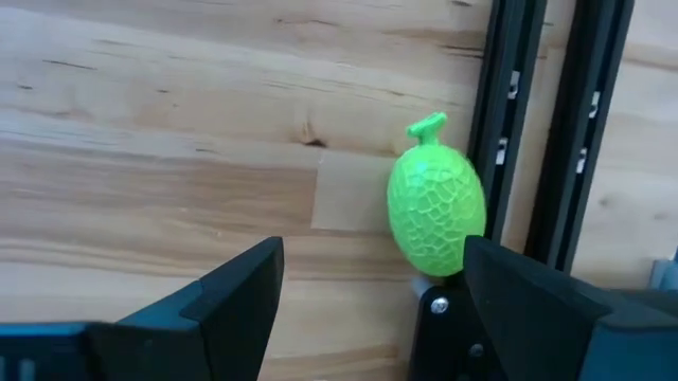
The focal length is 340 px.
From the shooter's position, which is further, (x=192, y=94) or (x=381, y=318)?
(x=381, y=318)

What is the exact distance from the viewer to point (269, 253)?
9.0cm

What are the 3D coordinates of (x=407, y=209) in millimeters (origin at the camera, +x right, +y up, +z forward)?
(31, -8, 166)

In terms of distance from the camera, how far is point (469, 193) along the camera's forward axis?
0.530ft

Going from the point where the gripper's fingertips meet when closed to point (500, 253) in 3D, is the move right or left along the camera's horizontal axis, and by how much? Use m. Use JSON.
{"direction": "right", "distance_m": 0.031}

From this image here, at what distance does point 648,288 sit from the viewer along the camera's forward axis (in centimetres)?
25.6

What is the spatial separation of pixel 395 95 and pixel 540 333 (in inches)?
5.89

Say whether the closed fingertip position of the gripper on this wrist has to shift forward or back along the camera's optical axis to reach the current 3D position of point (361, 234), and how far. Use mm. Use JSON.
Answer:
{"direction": "forward", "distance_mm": 97}

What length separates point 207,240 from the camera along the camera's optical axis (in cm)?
19.0

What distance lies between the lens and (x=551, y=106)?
214mm

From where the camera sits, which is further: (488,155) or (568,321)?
(488,155)

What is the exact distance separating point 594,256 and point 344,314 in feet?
0.61

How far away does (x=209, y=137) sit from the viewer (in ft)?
0.59

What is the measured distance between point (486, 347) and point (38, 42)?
10.91 inches

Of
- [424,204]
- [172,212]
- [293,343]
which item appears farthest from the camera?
[293,343]

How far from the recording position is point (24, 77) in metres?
0.16

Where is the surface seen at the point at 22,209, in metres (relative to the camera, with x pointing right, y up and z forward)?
(-0.158, -0.008, 0.168)

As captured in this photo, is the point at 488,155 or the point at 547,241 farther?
the point at 547,241

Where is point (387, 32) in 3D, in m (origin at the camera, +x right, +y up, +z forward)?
(0.024, 0.088, 0.189)

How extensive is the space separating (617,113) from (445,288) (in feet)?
0.55

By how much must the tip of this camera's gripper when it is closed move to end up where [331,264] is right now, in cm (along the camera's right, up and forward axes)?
(-1.8, -2.5, 9.8)

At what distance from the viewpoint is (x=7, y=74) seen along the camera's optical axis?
15.7 cm

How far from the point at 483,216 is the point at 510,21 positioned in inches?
4.26

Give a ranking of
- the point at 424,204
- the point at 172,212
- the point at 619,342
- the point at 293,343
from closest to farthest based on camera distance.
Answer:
1. the point at 619,342
2. the point at 424,204
3. the point at 172,212
4. the point at 293,343

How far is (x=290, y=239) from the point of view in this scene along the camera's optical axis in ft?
0.66

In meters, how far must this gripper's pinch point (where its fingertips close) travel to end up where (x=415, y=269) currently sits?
0.12

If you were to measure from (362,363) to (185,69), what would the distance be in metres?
0.20
